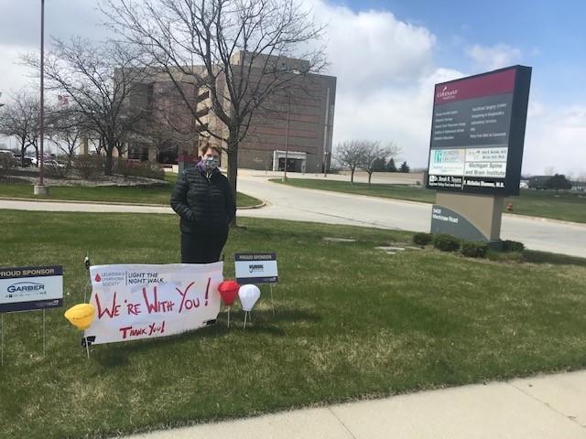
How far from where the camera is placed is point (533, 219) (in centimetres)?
2695

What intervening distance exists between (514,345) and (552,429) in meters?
1.55

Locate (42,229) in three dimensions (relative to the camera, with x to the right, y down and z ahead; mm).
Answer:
(-5549, 213, 11156)

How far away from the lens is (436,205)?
38.6 feet

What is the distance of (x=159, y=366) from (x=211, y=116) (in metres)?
15.9

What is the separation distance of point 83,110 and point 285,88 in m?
20.7

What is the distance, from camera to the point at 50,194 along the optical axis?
888 inches

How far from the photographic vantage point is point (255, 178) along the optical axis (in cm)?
5650

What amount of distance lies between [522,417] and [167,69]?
1082cm

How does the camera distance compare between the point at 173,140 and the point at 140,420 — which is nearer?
the point at 140,420

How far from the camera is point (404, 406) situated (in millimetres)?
3676

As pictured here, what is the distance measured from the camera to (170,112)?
13.1m

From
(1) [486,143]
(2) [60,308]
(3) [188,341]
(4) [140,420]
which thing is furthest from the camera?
(1) [486,143]

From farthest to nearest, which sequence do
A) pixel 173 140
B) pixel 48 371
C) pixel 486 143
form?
pixel 173 140 > pixel 486 143 > pixel 48 371

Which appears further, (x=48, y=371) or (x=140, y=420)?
(x=48, y=371)

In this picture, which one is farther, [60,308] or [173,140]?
[173,140]

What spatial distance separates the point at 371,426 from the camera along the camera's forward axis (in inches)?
133

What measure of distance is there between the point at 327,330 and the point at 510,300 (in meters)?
3.06

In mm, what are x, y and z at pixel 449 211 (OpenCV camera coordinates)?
(3513, -175, 11328)

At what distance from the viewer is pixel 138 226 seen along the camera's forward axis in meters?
12.8

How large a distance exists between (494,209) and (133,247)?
7.26 m

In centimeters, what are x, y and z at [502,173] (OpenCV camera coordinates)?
(416, -92, 1001)

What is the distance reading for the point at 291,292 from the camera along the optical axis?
6395 millimetres
